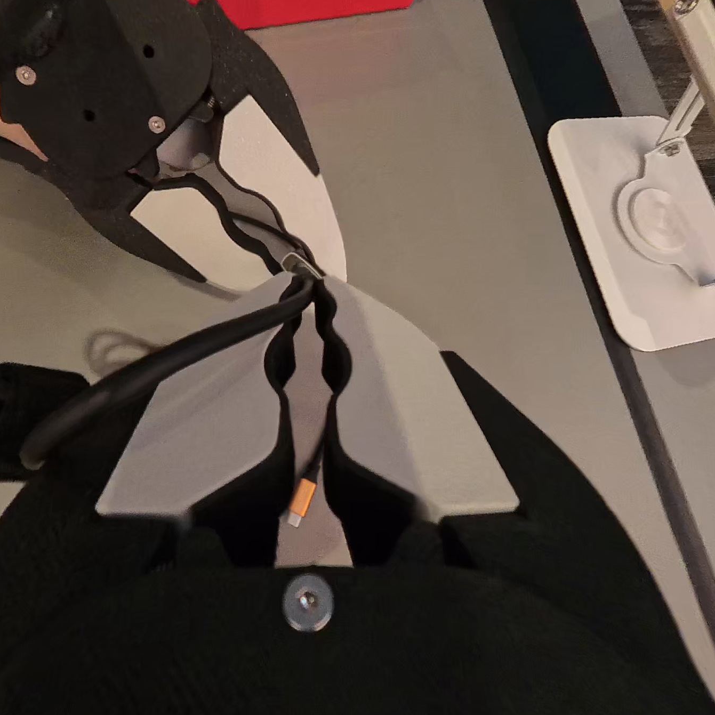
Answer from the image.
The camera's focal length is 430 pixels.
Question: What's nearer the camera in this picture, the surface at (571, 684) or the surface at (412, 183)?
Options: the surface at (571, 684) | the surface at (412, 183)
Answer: the surface at (571, 684)

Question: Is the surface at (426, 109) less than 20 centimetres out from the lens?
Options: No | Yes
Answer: No

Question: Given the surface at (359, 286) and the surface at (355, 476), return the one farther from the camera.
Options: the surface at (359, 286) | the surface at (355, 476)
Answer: the surface at (359, 286)

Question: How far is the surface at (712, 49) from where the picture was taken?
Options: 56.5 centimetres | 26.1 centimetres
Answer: 26.1 centimetres

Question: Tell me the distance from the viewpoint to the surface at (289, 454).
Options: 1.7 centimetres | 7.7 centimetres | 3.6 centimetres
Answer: 7.7 centimetres

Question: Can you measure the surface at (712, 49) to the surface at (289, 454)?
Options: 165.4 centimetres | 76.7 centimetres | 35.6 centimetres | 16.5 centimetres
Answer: 35.6 centimetres

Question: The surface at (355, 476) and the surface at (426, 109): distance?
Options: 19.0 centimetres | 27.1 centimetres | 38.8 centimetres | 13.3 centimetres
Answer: 38.8 centimetres

